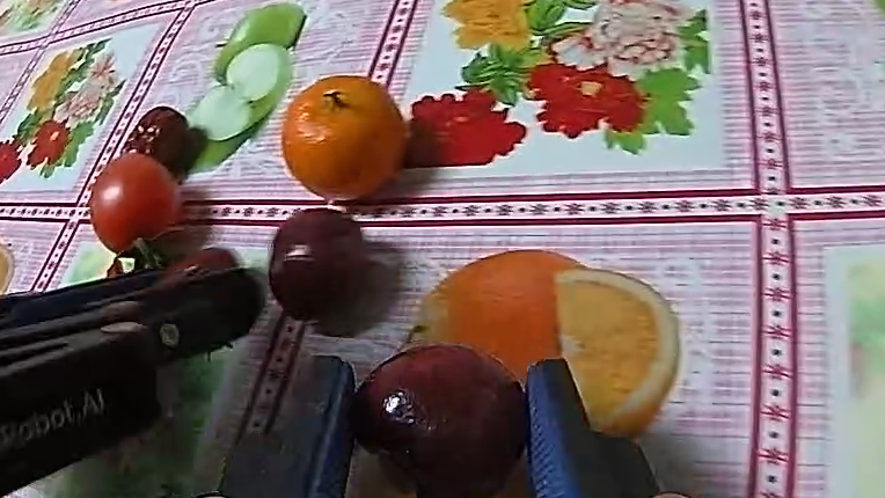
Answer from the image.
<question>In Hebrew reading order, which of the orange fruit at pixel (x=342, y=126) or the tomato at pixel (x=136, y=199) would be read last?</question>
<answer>the tomato</answer>
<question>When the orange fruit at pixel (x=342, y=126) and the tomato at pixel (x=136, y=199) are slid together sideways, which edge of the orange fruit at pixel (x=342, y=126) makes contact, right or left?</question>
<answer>left</answer>
